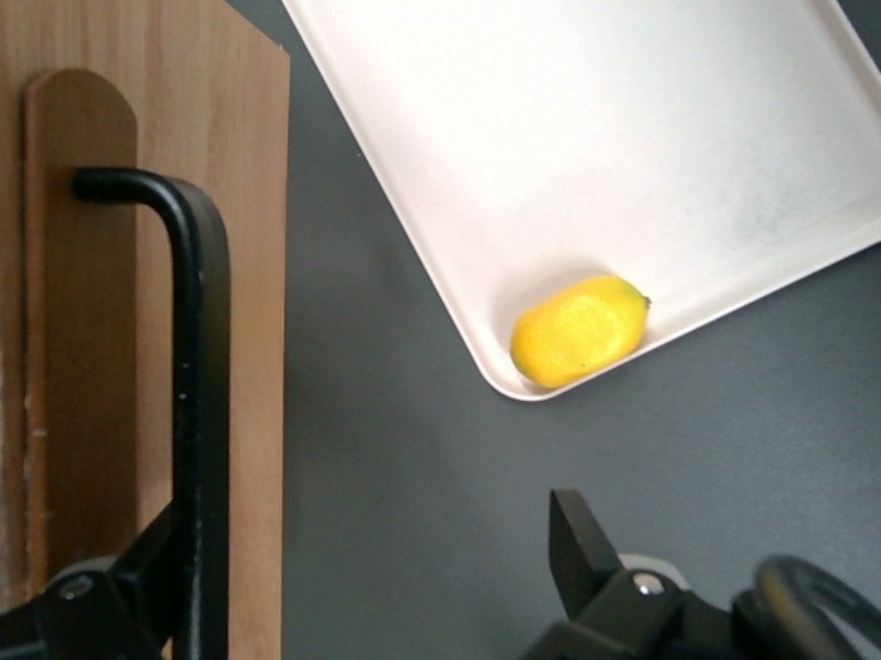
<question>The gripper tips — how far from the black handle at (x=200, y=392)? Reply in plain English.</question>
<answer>Right now, the black handle at (x=200, y=392) is 61mm from the gripper tips.</answer>
